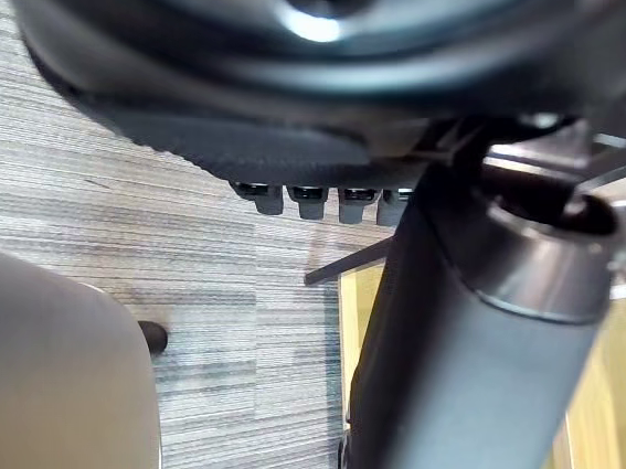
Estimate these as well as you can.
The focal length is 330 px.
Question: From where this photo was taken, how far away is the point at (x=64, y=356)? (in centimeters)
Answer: Depth: 14.8cm.

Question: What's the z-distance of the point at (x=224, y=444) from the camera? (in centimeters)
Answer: I'd estimate 52.4cm.

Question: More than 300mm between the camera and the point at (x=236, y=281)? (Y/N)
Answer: Y

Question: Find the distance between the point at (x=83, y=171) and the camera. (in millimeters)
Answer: Its depth is about 537mm.

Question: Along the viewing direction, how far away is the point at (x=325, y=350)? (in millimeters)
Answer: Looks like 629mm.

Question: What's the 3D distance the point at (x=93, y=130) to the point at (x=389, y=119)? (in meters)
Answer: Around 0.633m, point to point.

